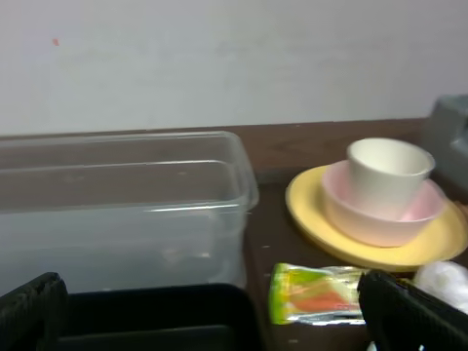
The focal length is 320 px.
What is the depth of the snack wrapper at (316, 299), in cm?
28.6
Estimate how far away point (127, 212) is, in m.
0.23
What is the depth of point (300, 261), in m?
0.32
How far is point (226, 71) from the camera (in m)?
0.56
